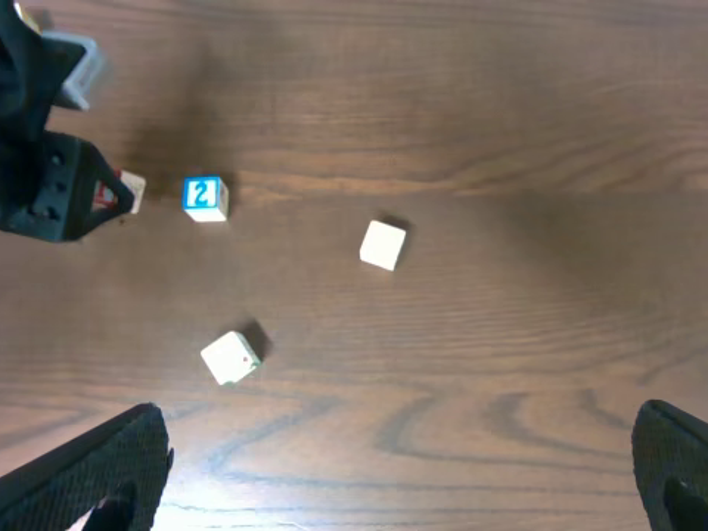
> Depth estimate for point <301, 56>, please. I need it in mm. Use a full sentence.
The estimated depth of point <301, 56> from the camera is 486mm.
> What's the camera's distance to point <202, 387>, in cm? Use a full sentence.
The distance from the camera to point <202, 387> is 40.6cm.
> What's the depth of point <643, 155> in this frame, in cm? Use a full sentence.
Relative to the camera, point <643, 155> sits at a depth of 44.7cm.
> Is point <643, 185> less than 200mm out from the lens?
No.
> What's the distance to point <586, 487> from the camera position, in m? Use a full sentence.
Point <586, 487> has a depth from the camera of 0.374m.
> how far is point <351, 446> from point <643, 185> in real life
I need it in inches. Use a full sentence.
Measured in 3D, the distance from point <643, 185> to point <351, 446> is 14.3in.
